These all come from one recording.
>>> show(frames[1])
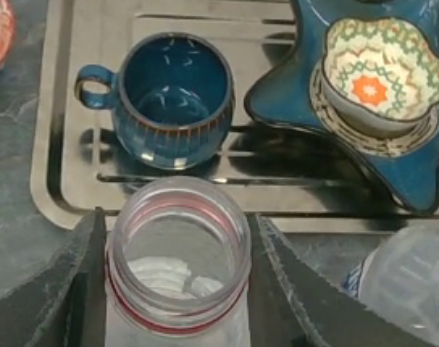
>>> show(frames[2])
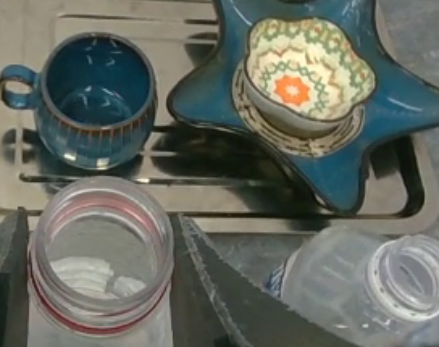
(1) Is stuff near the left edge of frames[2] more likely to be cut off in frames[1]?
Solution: no
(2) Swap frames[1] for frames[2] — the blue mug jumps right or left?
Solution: left
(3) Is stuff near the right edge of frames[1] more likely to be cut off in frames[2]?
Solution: no
